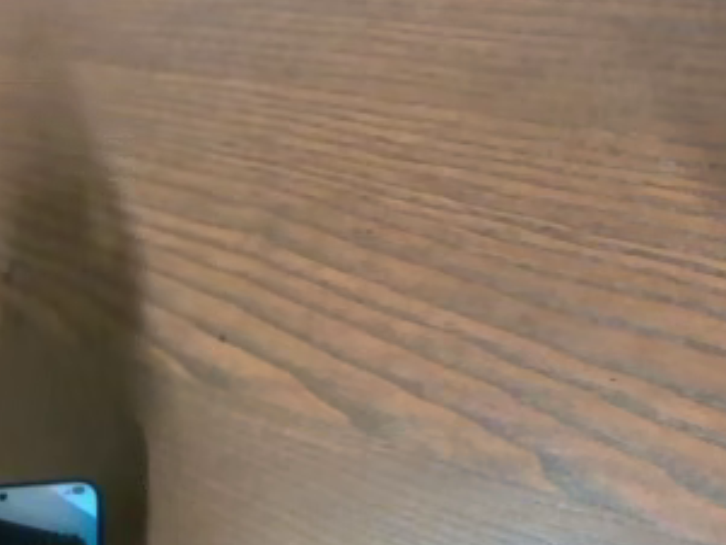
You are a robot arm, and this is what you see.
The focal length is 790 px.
the spot at pixel 317,198 range from camera (cm): 34.7
nearer the camera, the spot at pixel 232,215 or the spot at pixel 42,215: spot at pixel 232,215
the spot at pixel 242,34 z distance from camera (cm): 39.0
the spot at pixel 61,473 camera depth (cm): 38.4
camera range to the spot at pixel 75,198 (cm): 42.2
